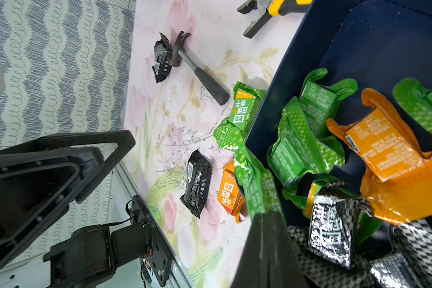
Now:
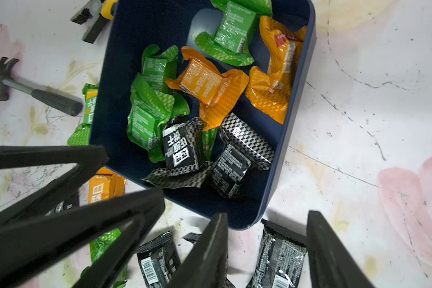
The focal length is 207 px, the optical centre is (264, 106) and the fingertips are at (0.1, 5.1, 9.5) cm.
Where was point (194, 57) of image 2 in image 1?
[380, 106]
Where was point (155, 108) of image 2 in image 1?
[306, 151]
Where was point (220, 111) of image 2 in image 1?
[400, 202]
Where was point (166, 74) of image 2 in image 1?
[329, 112]
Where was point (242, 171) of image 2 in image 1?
out of view
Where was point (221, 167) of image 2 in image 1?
[379, 280]
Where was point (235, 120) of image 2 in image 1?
[427, 234]
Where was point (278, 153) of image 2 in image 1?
out of view
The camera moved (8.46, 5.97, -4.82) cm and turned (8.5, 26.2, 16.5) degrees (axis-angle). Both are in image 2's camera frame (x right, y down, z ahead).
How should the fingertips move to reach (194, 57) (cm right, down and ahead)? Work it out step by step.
Match in image 1: (380, 106)
Lens distortion: small
Without the rotation = (380, 106) rotated by (-8.5, -26.2, -16.5) degrees = (276, 119)
Parallax in x = 276 - 194 = 82 px
Pixels from centre = 276 - 264 = 12 px
Depth = (focal length * move right - pixels from centre * move ahead) / parallax = (207 * 8.46 - 12 * (-4.82)) / 82 = (1751.22 - (-57.84)) / 82 = 1809.06 / 82 = 22.1 cm
Right of the camera ~ -7.4 cm
Down from the camera ~ -4.9 cm
Offset = (right, down, depth) - fingertips = (-7.4, -4.9, 22.1) - (0.1, 5.1, 9.5) = (-7.5, -10.0, 12.6) cm
Would closing now pinch that exact spot? no
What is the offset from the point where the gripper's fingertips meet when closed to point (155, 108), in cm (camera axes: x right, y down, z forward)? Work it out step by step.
Match in image 1: (306, 151)
Lens distortion: small
Without the rotation = (306, 151) rotated by (-8.5, -26.2, -16.5) degrees = (227, 184)
Parallax in y = 184 - 108 = 76 px
Pixels from centre = 184 - 106 = 78 px
Depth = (focal length * move down - pixels from centre * move ahead) / parallax = (207 * 5.97 - 78 * (-4.82)) / 76 = (1235.79 - (-375.96)) / 76 = 1611.75 / 76 = 21.2 cm
Right of the camera = (x - centre x) * depth / focal length = (155 - 264) * 21.2 / 207 = -11.2 cm
Down from the camera = (y - centre y) * depth / focal length = (108 - 106) * 21.2 / 207 = 0.2 cm
Offset = (right, down, depth) - fingertips = (-11.2, 0.2, 21.2) - (0.1, 5.1, 9.5) = (-11.3, -4.9, 11.7) cm
Would closing now pinch that exact spot? no
